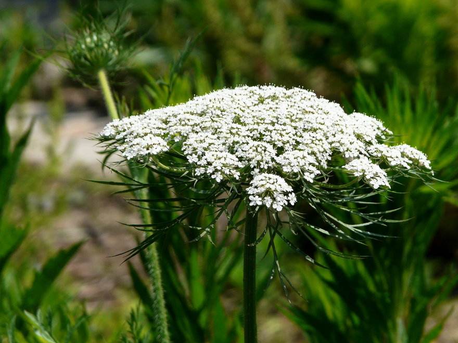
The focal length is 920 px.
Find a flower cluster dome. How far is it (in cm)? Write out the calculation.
Position in the image: (266, 141)
Opposite edges: (106, 128), (425, 157)
Size in pixels = sqrt((425 - 106)^2 + (157 - 128)^2) = 320 px
True size ≈ 9.8 cm
Distance = focal length * true size / size in pixels = 920 * 9.8 / 320 = 28.2 cm
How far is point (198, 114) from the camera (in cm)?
28.9
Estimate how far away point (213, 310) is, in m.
0.38
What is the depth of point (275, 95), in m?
0.30
